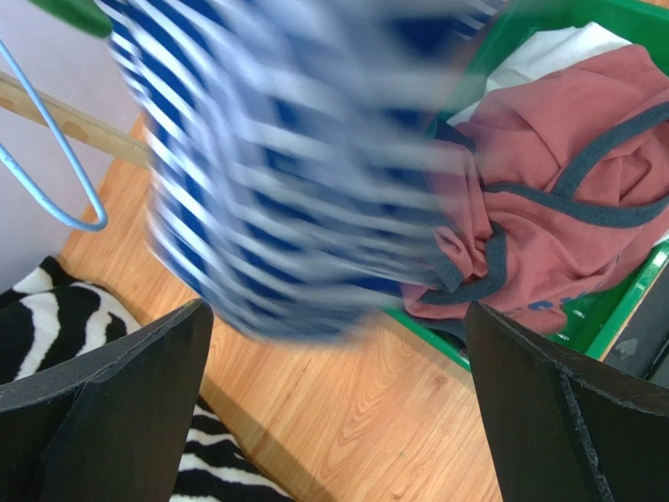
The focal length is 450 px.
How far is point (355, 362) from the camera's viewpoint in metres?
0.517

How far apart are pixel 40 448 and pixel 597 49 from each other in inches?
19.18

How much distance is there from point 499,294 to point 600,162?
0.434ft

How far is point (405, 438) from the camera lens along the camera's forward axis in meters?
0.483

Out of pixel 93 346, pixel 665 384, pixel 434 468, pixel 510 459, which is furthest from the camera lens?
pixel 93 346

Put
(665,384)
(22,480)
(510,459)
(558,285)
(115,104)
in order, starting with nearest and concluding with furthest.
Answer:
1. (22,480)
2. (510,459)
3. (558,285)
4. (665,384)
5. (115,104)

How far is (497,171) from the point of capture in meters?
0.386

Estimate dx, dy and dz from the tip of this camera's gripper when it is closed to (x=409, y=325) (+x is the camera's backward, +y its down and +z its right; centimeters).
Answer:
(-28.8, 5.1, 7.1)

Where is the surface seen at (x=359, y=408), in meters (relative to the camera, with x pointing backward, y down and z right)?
(-0.507, 0.178, 0.028)

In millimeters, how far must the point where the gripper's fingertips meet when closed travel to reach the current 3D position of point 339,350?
390

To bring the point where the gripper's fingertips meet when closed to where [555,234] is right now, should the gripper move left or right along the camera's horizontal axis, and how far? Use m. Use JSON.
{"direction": "right", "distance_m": 0.171}

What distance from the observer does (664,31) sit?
1.352ft

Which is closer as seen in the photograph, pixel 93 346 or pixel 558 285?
pixel 558 285

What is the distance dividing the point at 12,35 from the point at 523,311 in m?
0.633

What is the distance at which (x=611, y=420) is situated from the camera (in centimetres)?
6.8

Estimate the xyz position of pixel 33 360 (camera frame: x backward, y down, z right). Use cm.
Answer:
(-47.7, 11.5, -31.8)

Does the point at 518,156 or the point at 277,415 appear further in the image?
the point at 277,415

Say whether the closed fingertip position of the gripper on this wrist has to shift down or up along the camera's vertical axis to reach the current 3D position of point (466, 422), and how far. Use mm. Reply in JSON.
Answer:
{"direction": "down", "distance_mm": 158}

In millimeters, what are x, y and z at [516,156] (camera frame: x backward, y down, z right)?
(-380, -80, 154)

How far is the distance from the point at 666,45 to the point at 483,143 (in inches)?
8.20

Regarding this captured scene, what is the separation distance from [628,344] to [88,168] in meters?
0.743

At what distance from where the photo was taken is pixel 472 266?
36.7 centimetres

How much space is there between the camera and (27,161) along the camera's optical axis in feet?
2.015

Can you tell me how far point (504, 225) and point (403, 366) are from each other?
207mm

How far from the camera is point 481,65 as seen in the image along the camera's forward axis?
0.470 m

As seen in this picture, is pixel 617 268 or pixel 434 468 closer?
pixel 617 268

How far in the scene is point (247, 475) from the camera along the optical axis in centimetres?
45.6
